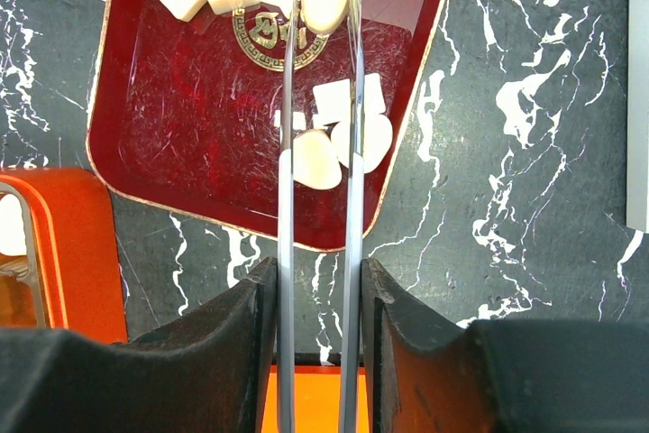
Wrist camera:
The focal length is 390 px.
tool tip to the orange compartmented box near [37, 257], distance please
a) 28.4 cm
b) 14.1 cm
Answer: b)
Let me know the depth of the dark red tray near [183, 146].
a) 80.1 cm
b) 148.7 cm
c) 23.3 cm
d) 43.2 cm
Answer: c)
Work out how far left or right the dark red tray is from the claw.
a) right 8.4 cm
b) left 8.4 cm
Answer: b)
